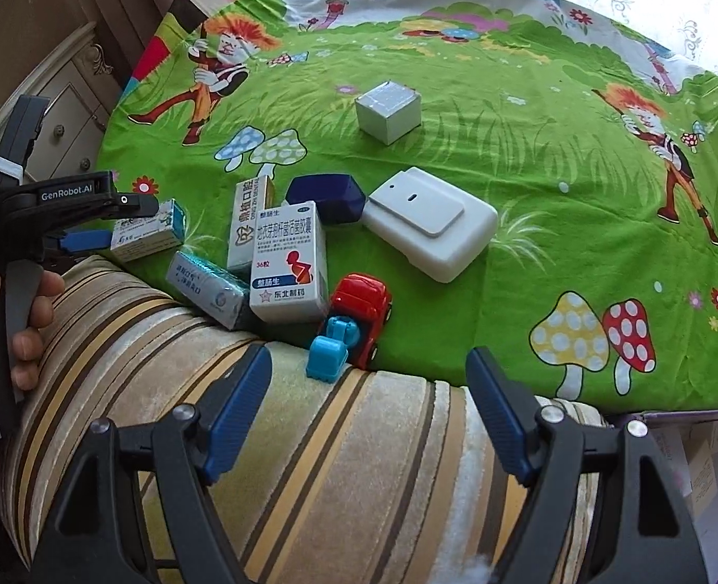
Guess how far the spot at (394, 460) is from the lens. A rough figure will do. Tell me briefly.
Answer: 12 cm.
From where this photo was taken, how far away is the spot at (466, 141)? A rough figure will do. Tell me briefly.
Answer: Maybe 25 cm.
For this image, determine the depth of the spot at (377, 44). A rough figure will do. Tell me briefly.
Answer: Looks like 33 cm.
